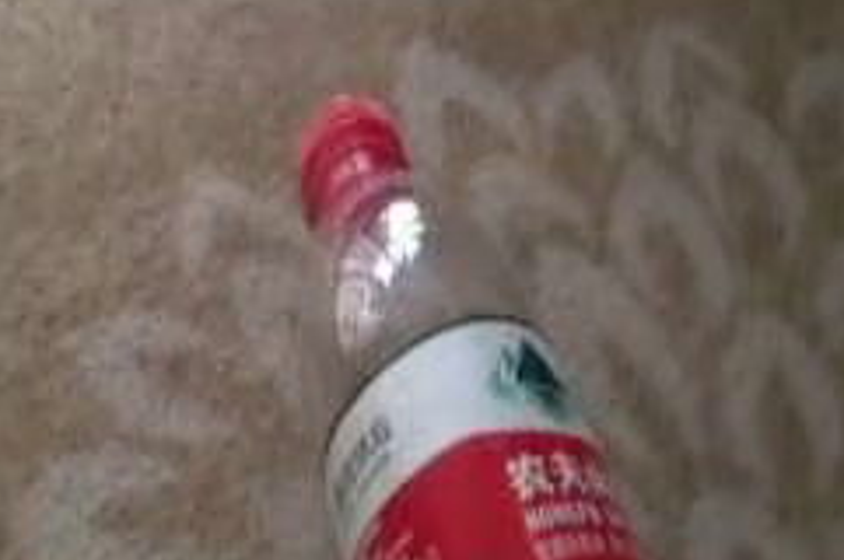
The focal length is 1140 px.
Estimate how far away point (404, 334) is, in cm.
25.8
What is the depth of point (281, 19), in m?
0.429
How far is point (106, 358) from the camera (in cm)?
33.6
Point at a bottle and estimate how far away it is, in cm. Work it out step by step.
Position in the image: (481, 530)
Edge pixels: (325, 510), (564, 378)
Size in pixels = sqrt((564 - 325)**2 + (510 - 378)**2) = 273 px
Actual size ~ 5.7 cm
Distance = focal length * actual size / size in pixels = 1140 * 5.7 / 273 = 23.8 cm
